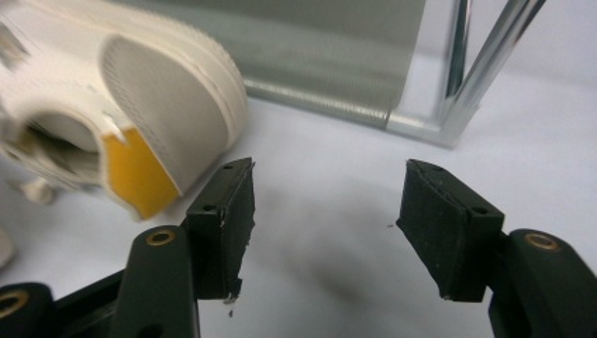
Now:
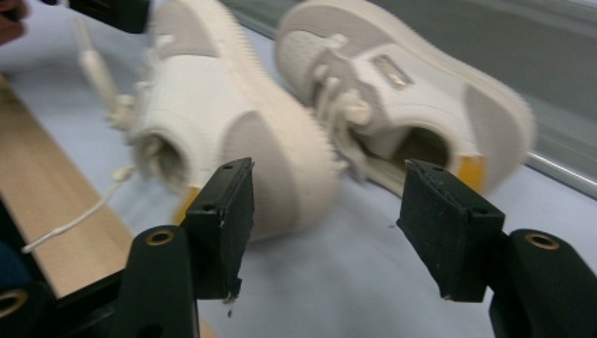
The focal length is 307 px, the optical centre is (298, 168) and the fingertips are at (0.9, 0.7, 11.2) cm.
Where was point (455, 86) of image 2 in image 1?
[93, 43]
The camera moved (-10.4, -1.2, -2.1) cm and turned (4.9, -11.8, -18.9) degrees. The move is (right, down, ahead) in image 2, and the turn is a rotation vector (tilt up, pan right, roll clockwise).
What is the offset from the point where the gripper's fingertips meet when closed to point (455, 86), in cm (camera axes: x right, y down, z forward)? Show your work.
Same point in image 1: (93, 43)
Lens distortion: small
Without the rotation = (93, 43) rotated by (-4.9, 11.8, 18.9) degrees = (218, 40)
Disparity in x = 218 - 455 = -237 px
Pixels from centre = 218 - 298 = -80 px
Depth = (focal length * move right - pixels from centre * move ahead) / disparity = (307 * (-10.4) - (-80) * (-2.1)) / (-237) = (-3192.8 - 168) / (-237) = -3360.8 / (-237) = 14.2 cm
Right of the camera = (x - centre x) * depth / focal length = (455 - 298) * 14.2 / 307 = 7.3 cm
Down from the camera = (y - centre y) * depth / focal length = (86 - 168) * 14.2 / 307 = -3.8 cm
Offset = (right, down, depth) - fingertips = (7.3, -3.8, 14.2) - (0.9, 0.7, 11.2) = (6.4, -4.5, 3.0) cm
Is that point where the fingertips would close? no
